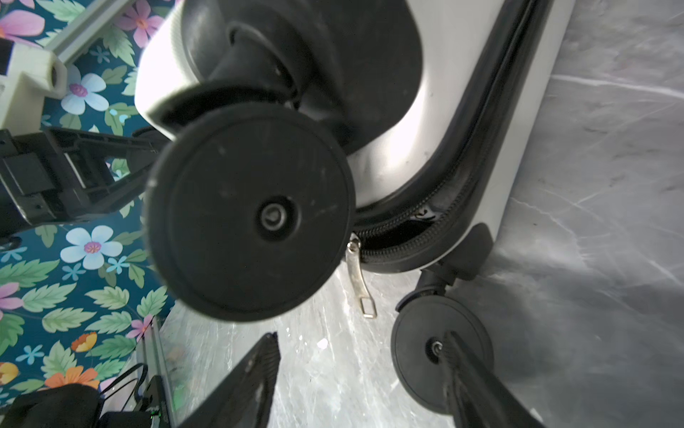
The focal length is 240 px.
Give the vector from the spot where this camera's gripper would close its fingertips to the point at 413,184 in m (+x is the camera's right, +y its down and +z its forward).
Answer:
(0.027, -0.060, 0.016)

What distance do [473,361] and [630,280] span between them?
13.2cm

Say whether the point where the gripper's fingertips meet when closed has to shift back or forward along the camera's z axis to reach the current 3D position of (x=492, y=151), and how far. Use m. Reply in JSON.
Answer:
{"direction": "forward", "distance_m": 0.022}

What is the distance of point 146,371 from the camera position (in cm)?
46.6

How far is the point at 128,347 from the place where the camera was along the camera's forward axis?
0.570 meters

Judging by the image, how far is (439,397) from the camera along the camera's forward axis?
0.427 ft

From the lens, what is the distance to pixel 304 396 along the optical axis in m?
0.230

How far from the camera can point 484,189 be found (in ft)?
0.390

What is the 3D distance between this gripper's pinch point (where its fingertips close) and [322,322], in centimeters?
18.0

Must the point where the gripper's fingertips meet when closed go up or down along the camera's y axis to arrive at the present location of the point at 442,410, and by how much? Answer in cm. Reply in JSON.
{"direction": "down", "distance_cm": 5.2}

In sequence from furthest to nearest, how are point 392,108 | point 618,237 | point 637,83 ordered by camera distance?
point 637,83, point 618,237, point 392,108

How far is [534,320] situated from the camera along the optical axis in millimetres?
153

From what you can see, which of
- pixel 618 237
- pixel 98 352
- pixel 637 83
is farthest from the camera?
pixel 98 352

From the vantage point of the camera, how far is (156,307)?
60.1cm

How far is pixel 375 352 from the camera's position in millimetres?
207

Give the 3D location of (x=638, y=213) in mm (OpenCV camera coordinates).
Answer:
(171, 4, 146)

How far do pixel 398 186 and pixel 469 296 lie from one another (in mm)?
120

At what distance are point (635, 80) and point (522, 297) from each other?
0.179 metres

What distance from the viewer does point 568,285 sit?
0.494 ft

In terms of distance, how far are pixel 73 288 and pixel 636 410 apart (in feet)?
2.754

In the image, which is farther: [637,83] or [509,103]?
[637,83]

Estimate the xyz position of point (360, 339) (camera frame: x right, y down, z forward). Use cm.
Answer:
(0.2, 11.4, 22.1)

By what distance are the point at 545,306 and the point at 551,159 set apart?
108 mm

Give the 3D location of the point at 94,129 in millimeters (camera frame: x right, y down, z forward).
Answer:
(-560, -153, 508)

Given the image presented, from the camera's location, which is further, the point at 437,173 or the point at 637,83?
the point at 637,83

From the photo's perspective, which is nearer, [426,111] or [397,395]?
[426,111]

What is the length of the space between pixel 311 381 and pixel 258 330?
0.122 metres
